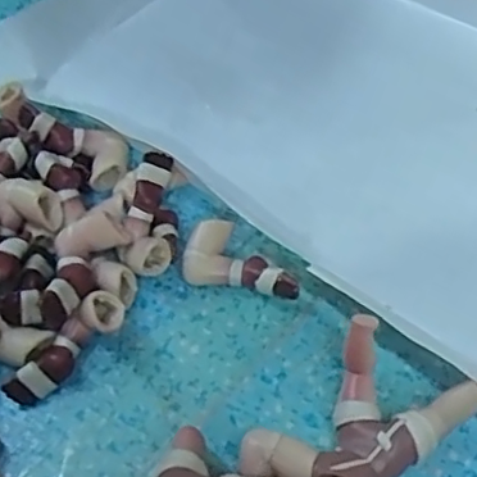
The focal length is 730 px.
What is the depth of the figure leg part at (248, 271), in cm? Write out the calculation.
Opposite edges: (181, 265), (298, 282)
Physical span ≈ 2.7 cm
Span in the image = √((298 − 181)² + (282 − 265)²) = 118 px
Depth = focal length × physical span ÷ span in the image = 730 × 2.7 ÷ 118 = 16.7 cm
